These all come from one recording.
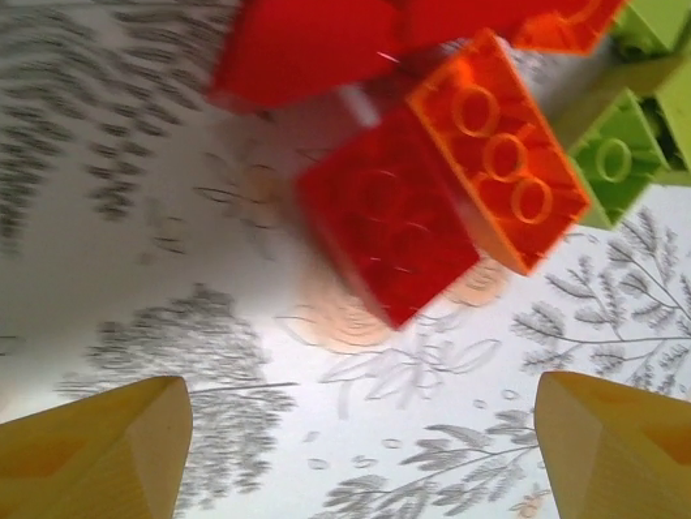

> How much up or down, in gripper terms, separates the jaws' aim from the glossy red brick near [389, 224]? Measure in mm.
up 13 mm
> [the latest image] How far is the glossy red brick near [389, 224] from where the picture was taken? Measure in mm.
approximately 127 mm
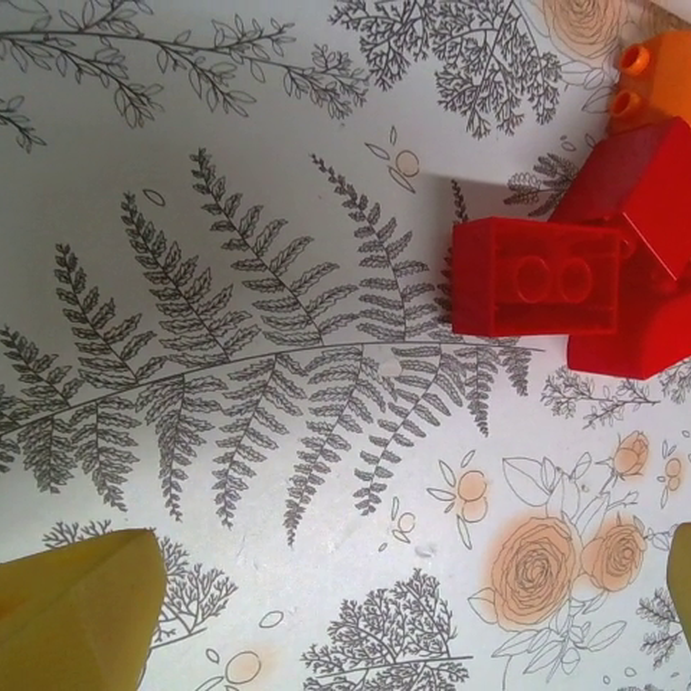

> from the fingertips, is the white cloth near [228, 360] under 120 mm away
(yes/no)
yes
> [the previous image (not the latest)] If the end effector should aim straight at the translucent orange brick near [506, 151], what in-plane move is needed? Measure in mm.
right 40 mm, up 25 mm
